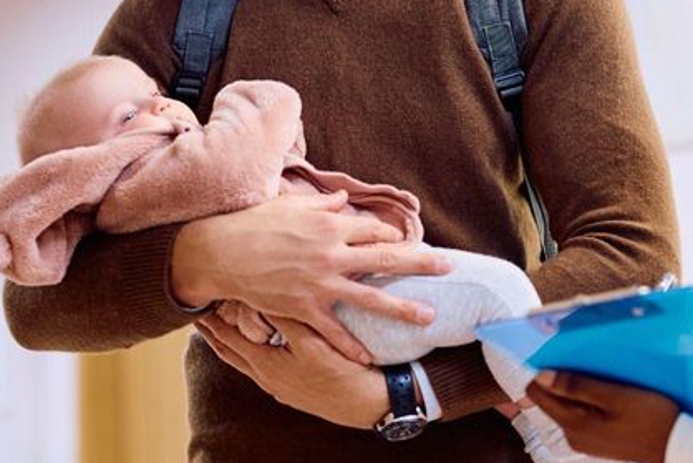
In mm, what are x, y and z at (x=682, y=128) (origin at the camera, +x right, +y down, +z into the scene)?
(922, -282, 5546)

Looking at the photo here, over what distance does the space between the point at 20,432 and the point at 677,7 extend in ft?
15.1

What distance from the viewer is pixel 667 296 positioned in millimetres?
1259

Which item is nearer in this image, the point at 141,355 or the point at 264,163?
the point at 264,163

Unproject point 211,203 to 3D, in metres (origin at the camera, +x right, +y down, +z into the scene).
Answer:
(-0.11, -0.02, 1.70)

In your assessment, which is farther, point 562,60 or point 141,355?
point 141,355

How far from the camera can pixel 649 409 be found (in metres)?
1.41

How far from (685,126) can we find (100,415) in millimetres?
3716

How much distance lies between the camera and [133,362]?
8335 mm

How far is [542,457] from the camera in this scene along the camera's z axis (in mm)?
1670

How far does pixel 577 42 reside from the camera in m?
1.70

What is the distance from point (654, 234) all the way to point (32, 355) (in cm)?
746

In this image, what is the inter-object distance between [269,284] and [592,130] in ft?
0.97

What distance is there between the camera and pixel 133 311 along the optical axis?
5.59ft

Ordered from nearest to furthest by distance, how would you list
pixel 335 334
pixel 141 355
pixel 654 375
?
pixel 654 375, pixel 335 334, pixel 141 355

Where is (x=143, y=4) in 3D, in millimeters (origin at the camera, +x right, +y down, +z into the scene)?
(-194, -217, 1935)

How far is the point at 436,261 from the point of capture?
164 centimetres

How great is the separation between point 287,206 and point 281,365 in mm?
130

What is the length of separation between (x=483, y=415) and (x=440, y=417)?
94 mm

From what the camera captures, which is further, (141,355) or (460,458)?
(141,355)

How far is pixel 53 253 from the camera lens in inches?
68.9

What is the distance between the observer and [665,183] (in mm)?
1699

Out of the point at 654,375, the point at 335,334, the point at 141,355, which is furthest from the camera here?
the point at 141,355
